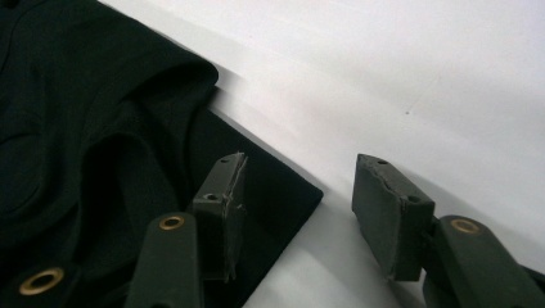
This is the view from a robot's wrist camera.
- distance camera to the surface at <456, 49>: 12.7cm.
- closer: the surface at <305, 102> or the surface at <149, 153>: The surface at <149, 153>.
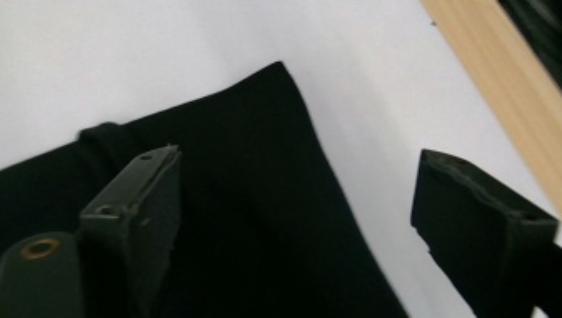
- distance camera to the surface at <396, 22>: 23.1cm.
- closer: the surface at <389, 65> or the surface at <249, 277>: The surface at <249, 277>.
